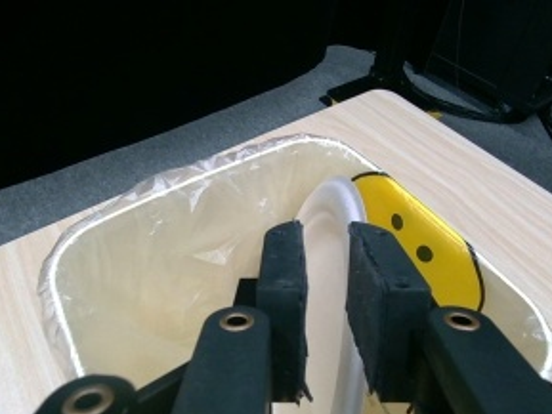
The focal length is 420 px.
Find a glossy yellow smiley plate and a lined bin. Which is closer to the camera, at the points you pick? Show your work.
Glossy yellow smiley plate: pixel (415, 237), depth ~ 19.6 cm
Lined bin: pixel (172, 258), depth ~ 21.7 cm
Depths: 19.6 < 21.7
Closer to the camera: glossy yellow smiley plate
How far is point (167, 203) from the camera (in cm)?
19.7
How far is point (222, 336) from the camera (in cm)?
6.7
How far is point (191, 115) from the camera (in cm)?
126.7
